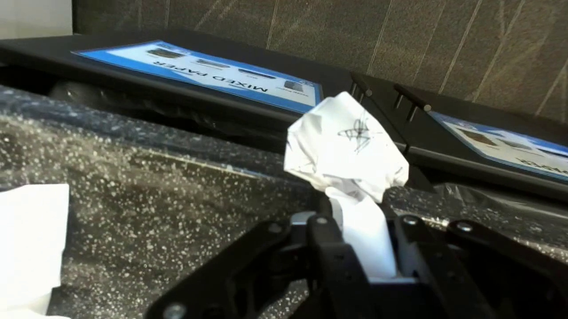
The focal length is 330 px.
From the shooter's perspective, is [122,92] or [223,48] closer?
[122,92]

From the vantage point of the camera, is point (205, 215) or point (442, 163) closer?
point (205, 215)

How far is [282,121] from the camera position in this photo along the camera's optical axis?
35.0cm

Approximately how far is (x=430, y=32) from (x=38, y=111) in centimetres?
96.0

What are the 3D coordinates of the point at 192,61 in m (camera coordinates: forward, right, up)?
(0.473, -0.134, 0.146)

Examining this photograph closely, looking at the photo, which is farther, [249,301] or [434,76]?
[434,76]

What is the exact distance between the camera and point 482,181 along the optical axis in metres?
0.365

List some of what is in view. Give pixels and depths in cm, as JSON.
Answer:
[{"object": "paper", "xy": [351, 141], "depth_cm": 15.2}]

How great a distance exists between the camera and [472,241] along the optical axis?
11.8 cm

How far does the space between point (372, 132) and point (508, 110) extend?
103.2 cm

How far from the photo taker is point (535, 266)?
9.9 centimetres

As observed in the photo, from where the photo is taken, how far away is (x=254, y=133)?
360 millimetres

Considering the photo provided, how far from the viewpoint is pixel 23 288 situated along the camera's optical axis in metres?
0.191

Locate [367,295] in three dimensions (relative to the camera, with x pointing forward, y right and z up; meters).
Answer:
(0.079, 0.020, -0.033)

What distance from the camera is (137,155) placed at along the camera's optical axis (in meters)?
0.177

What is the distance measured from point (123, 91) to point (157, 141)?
0.675 ft

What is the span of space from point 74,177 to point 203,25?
0.863 meters

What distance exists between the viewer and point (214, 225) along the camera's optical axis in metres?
0.194
